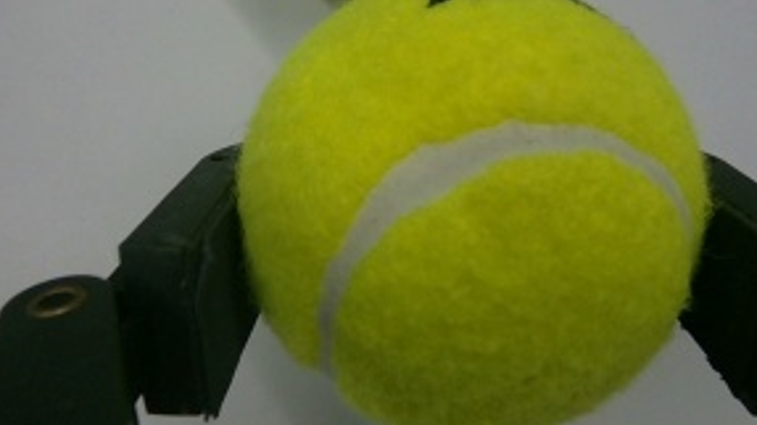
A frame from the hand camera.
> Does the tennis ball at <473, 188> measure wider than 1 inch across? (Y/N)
Y.
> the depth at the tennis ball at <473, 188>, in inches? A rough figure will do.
About 2 inches.
